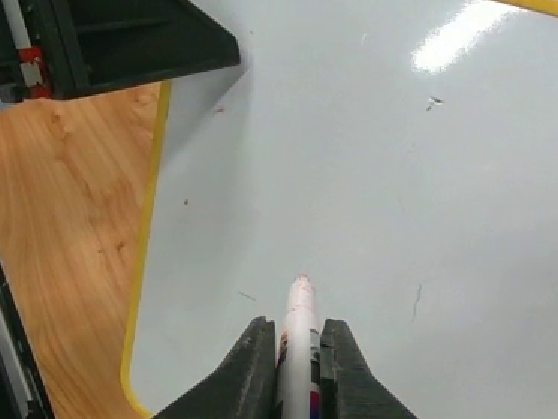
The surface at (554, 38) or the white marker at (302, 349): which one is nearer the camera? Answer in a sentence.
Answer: The nearer to the camera, of the surface at (554, 38) and the white marker at (302, 349), is the white marker at (302, 349).
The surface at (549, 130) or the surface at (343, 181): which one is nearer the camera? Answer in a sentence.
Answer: The nearer to the camera, of the surface at (549, 130) and the surface at (343, 181), is the surface at (549, 130).
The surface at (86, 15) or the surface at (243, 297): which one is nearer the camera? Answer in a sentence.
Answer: The nearer to the camera, of the surface at (86, 15) and the surface at (243, 297), is the surface at (86, 15).
